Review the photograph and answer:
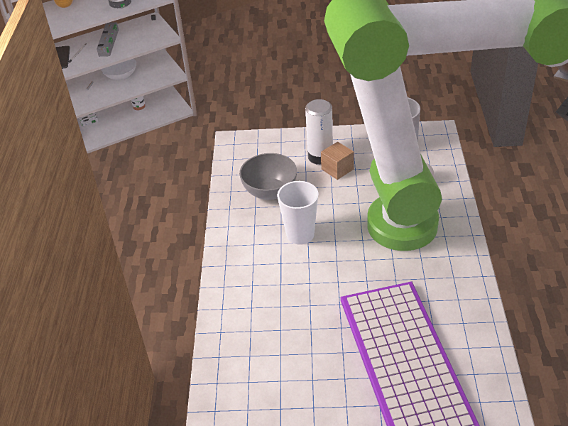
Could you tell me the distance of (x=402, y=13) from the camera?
45.52 inches

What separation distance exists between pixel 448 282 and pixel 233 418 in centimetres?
44.8

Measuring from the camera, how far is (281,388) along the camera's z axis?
48.75 inches

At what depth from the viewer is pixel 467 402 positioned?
1.185m

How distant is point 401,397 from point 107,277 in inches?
37.56

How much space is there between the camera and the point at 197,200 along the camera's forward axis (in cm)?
297.8

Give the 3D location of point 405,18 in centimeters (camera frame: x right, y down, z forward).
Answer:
(17.9, -28.7, 115.4)

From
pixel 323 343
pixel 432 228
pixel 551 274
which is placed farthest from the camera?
pixel 551 274

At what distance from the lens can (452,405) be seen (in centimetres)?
118.3

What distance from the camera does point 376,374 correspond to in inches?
48.30

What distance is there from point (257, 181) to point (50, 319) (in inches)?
19.05

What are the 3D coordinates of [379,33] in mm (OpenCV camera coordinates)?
(136, -257, 1119)

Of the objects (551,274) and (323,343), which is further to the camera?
(551,274)

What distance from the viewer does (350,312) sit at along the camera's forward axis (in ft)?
4.344

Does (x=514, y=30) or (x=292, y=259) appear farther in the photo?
(x=292, y=259)

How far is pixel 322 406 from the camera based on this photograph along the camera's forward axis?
121.1cm

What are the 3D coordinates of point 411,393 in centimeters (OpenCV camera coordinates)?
(19.5, 27.6, 119.8)

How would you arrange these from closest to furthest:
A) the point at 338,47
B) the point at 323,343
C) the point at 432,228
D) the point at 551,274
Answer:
the point at 338,47 → the point at 323,343 → the point at 432,228 → the point at 551,274

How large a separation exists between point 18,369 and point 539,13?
1022 mm

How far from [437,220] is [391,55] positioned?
0.403m

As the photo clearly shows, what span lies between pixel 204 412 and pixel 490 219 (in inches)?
72.43

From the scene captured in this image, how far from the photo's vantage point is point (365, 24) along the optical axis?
110.6 centimetres
